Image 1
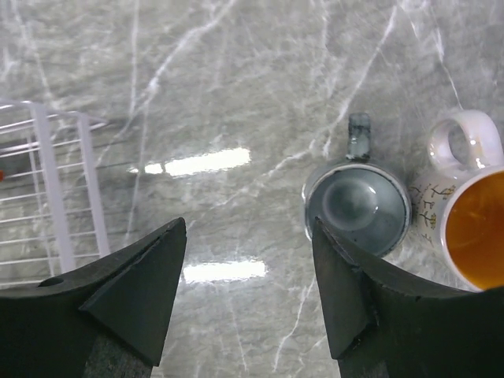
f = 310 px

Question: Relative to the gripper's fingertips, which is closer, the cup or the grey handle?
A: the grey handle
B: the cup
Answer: A: the grey handle

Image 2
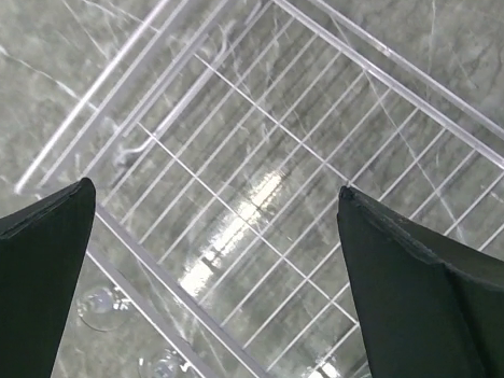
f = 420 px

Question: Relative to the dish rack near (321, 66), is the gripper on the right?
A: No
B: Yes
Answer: A: No

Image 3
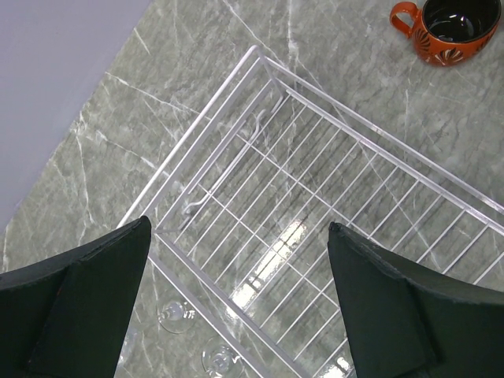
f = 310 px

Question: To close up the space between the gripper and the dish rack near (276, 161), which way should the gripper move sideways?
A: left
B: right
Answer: B: right

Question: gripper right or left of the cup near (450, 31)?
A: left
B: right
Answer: A: left

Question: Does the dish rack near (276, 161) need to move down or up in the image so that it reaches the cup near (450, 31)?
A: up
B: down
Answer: A: up

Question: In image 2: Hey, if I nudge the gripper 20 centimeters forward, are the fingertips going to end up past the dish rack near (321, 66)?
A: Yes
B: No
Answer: B: No

